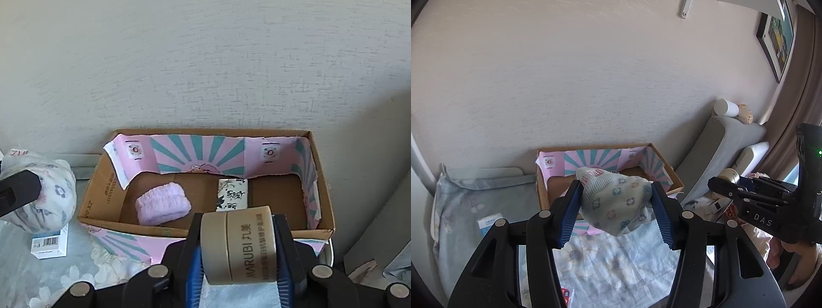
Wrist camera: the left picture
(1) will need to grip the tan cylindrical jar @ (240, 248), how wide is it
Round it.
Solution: 3 centimeters
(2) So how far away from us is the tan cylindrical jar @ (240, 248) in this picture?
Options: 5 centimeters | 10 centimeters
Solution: 10 centimeters
